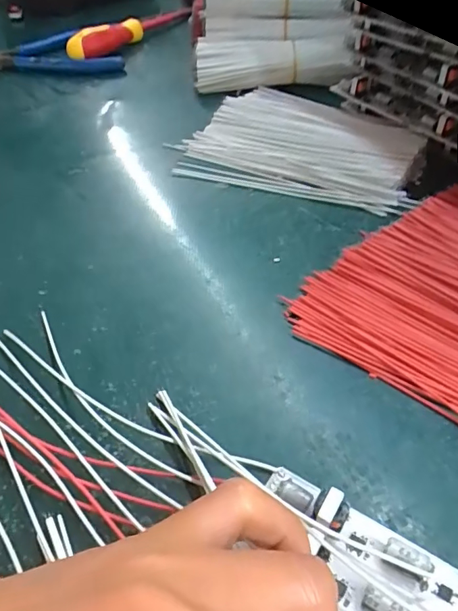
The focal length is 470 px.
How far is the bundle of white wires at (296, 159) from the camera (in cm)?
30.1
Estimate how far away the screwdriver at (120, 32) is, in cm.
41.6
